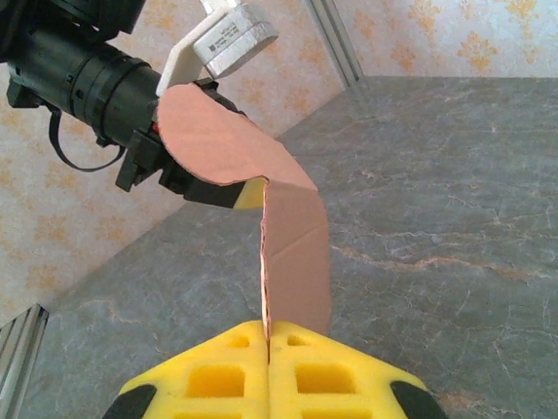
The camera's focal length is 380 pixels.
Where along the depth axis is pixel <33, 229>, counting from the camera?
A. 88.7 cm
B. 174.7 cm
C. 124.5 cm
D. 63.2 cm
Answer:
D
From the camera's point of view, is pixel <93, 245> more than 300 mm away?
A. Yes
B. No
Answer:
A
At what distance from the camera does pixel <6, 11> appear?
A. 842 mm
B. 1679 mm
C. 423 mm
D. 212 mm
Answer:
D
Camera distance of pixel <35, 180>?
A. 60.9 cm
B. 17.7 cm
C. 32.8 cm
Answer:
A
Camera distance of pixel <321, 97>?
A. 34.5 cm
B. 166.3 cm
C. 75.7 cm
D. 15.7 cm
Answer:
C
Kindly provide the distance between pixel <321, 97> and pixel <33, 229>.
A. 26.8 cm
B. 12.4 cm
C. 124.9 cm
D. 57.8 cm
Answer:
D
